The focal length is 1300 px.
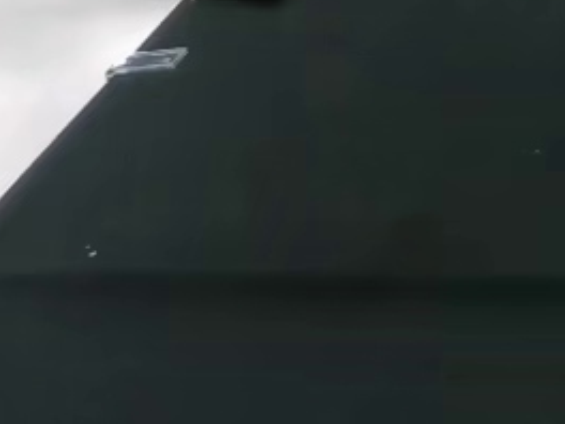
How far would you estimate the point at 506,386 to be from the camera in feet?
1.35

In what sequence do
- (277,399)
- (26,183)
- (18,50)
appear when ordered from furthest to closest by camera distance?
(18,50) > (26,183) > (277,399)

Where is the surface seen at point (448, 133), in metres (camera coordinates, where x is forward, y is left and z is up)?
(0.548, -0.068, 0.032)

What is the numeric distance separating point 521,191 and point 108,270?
174 millimetres

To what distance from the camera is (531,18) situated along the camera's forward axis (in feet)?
1.98

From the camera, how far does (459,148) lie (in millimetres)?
535

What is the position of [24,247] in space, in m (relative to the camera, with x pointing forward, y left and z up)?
(0.590, 0.118, -0.016)

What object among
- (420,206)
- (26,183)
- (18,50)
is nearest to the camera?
(420,206)

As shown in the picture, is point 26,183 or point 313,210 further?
point 26,183

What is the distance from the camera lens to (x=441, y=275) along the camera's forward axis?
47.0cm

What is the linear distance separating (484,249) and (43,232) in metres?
0.22

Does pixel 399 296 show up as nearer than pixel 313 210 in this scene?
Yes

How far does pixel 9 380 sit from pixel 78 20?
2.49 meters

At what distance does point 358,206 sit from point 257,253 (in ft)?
0.14

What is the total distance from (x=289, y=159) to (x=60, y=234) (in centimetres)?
11.0

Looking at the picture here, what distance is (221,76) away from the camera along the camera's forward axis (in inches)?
26.35

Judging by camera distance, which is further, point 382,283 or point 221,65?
point 221,65

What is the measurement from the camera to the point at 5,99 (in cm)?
270.0

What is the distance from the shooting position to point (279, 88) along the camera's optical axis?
0.64 meters

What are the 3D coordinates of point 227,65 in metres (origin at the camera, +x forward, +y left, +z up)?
(0.676, 0.028, 0.076)

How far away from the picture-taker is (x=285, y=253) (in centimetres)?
51.5

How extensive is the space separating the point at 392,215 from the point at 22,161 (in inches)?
78.84

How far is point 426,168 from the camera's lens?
53.1cm
